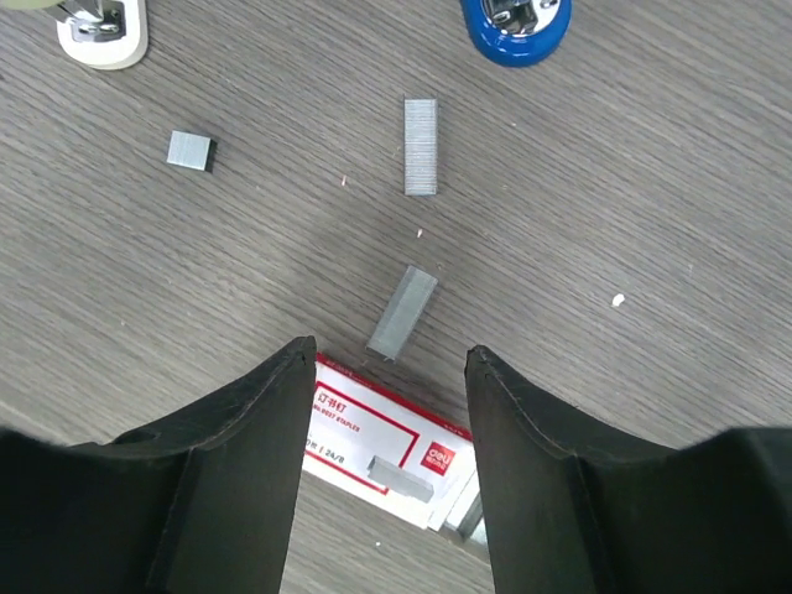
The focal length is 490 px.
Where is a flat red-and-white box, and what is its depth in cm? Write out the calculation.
Location: (384, 433)
Opposite edges: (377, 508), (426, 409)
Size in the image = √((426 - 377)² + (508 - 409)²) = 110 px
Actual size ≈ 4.1 cm
Distance from the camera = focal length · actual size / size in the image = 490 · 4.1 / 110 = 18.3 cm
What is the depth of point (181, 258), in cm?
18.5
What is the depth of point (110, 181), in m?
0.184
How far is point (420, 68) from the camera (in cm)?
18.0
